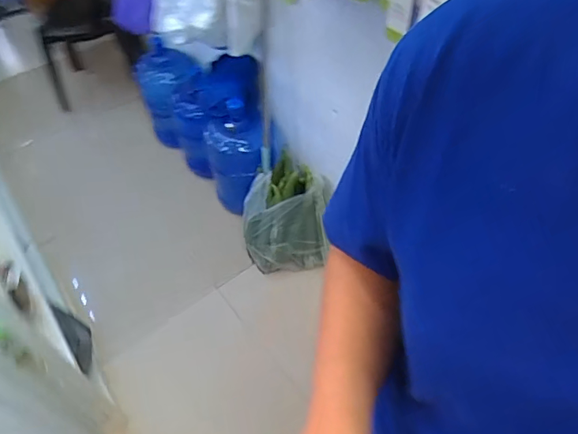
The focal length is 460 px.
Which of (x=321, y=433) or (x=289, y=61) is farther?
(x=289, y=61)

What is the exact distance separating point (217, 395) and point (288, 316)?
38.3 centimetres

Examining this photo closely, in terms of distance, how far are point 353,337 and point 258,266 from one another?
1.30m

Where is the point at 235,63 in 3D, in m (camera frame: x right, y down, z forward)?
(-0.170, -0.491, 1.471)

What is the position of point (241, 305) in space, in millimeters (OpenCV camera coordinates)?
(-176, 328, 1705)

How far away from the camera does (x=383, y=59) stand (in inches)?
50.32

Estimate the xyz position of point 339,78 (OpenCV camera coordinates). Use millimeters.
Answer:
(143, -392, 1303)

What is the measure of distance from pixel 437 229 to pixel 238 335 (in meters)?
1.54

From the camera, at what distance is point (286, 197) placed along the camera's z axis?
5.226 ft

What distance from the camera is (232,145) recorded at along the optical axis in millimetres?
1622

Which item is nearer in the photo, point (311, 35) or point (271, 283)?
point (311, 35)

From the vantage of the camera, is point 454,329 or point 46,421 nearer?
point 454,329

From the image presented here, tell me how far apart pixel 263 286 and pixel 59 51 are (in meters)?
1.68

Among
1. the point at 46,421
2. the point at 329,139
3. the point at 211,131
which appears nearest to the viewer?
the point at 46,421

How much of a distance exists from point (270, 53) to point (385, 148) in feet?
3.48

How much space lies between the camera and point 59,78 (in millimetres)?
2562

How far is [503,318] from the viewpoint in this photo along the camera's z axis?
24.1 cm

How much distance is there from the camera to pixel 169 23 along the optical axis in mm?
1517

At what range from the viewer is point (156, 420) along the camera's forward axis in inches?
61.07

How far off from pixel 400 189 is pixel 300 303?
152.8 centimetres

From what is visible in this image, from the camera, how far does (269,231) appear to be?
1605 mm

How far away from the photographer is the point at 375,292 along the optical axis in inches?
16.51

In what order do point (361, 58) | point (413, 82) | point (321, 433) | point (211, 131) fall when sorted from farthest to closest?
point (211, 131), point (361, 58), point (321, 433), point (413, 82)
